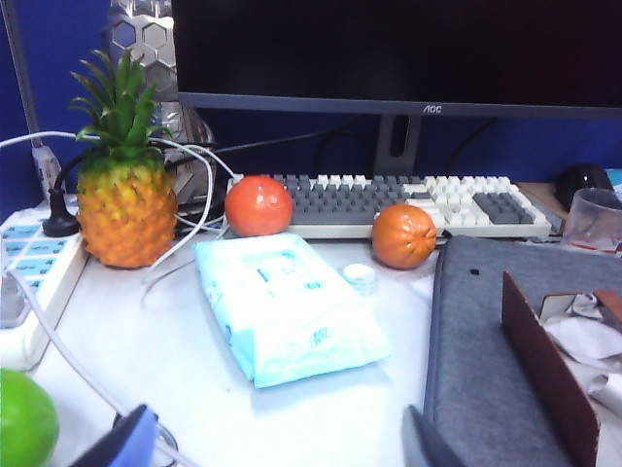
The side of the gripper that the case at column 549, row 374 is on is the right.
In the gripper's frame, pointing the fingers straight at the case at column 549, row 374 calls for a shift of 6.6 in right and 6.0 in down.
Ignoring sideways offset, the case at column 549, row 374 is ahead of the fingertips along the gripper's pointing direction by 6.2 in.
